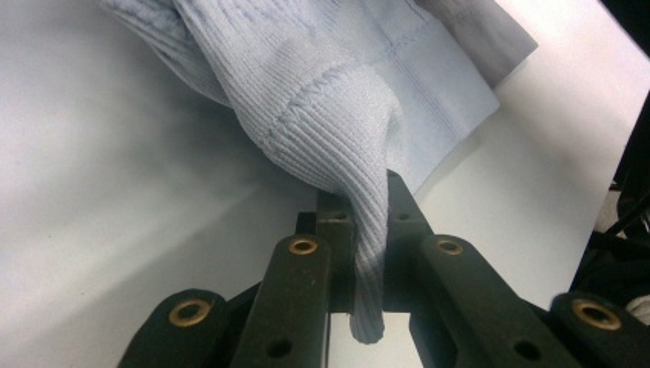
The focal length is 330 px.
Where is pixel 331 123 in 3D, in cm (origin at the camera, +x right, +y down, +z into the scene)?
(0.2, -1.6, 8.9)

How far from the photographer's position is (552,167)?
0.229 meters

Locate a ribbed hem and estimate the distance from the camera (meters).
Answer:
[368, 230], 0.085 meters

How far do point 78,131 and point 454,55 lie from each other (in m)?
0.210

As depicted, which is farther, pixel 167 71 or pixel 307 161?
pixel 167 71

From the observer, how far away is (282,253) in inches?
2.76

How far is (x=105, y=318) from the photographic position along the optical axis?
0.341ft

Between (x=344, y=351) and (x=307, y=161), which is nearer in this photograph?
(x=307, y=161)

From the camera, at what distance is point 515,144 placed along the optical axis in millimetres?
223

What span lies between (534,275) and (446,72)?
0.129 meters

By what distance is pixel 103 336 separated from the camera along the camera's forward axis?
102 millimetres

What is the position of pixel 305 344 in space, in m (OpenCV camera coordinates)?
(-0.003, 0.024, 0.049)

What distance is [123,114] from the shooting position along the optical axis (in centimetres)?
13.0

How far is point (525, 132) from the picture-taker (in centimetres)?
23.2

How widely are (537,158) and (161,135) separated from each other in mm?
231

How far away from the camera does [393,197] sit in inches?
3.72

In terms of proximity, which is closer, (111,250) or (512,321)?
(512,321)

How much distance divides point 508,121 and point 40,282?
0.260m
